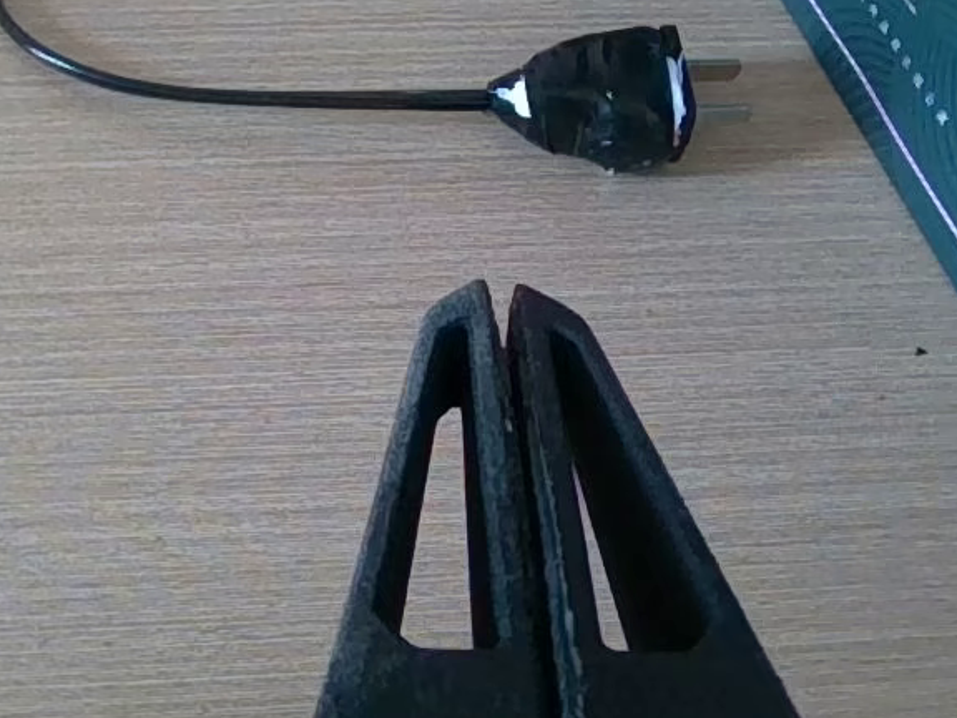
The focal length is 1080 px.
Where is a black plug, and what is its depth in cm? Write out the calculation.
Location: (595, 98)
Endpoints: (605, 32), (628, 169)
Size in pixels = √((628 - 605)² + (169 - 32)²) = 139 px
Real size ≈ 3.3 cm
Distance = focal length × real size / size in pixels = 1080 × 3.3 / 139 = 25.6 cm
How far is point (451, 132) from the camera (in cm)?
27.1
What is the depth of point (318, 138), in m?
0.267
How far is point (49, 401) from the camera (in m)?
0.235
